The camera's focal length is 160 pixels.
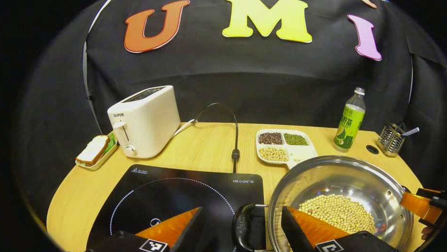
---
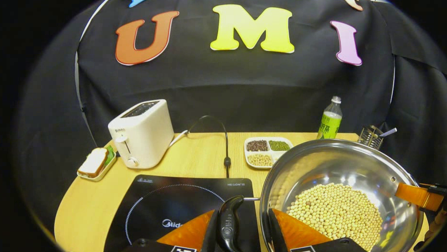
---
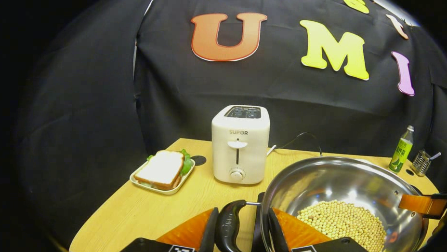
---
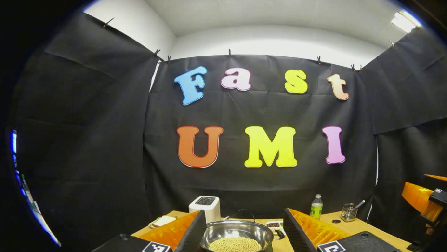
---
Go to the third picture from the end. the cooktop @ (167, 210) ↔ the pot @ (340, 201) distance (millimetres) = 280
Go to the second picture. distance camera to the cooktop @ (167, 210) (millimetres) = 212
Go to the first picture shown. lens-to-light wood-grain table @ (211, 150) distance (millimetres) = 383
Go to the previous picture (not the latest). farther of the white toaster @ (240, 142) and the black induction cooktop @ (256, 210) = white toaster
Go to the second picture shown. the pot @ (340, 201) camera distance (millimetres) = 148
